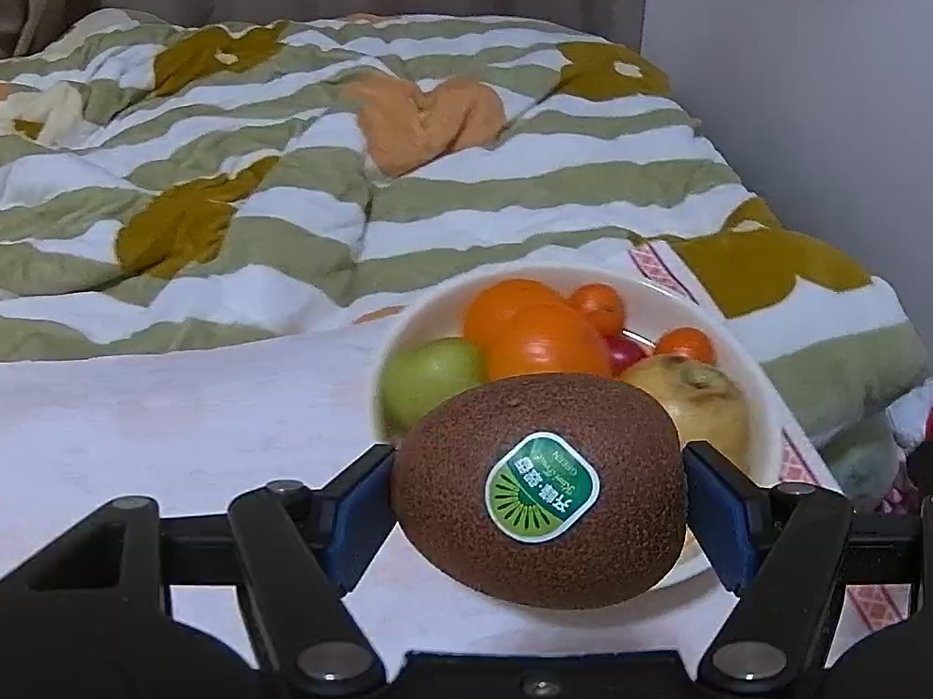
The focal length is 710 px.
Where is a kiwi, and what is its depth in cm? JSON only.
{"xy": [543, 490], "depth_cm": 12.6}
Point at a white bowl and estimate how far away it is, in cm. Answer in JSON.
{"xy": [653, 311], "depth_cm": 39.0}
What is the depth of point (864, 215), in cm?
89.0
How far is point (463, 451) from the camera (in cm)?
13.2
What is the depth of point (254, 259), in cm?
61.2
